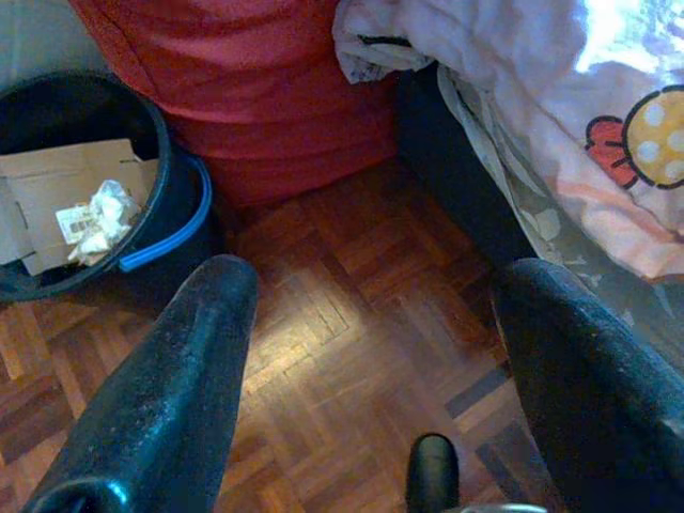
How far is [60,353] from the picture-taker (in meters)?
0.730

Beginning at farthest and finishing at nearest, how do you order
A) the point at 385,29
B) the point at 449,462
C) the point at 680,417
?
the point at 449,462 → the point at 385,29 → the point at 680,417

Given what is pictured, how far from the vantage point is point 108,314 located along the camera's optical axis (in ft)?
2.442

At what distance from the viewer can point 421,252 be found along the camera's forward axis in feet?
2.395

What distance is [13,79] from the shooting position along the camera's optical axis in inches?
21.51

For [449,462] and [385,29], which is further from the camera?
[449,462]

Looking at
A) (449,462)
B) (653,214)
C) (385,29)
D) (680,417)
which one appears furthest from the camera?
(449,462)

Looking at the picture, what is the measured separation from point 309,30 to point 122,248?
322mm

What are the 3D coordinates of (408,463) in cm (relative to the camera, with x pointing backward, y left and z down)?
(-62.6, -9.5, 30.5)

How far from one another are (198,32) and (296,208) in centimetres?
38.3

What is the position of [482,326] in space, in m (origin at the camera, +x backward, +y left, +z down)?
(-0.679, -0.219, 0.113)

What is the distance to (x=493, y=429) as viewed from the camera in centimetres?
63.0

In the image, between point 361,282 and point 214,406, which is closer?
point 214,406

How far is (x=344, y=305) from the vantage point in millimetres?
715

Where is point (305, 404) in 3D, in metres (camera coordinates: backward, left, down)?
(-0.666, 0.061, 0.232)

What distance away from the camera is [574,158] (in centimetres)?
34.3

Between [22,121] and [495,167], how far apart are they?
60.5cm

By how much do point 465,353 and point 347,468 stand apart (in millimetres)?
248

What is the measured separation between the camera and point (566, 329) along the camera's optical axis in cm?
7.3

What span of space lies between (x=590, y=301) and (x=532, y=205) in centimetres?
42.1

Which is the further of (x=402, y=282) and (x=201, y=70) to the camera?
(x=402, y=282)

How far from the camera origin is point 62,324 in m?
0.747

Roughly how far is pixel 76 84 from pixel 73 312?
40.4cm
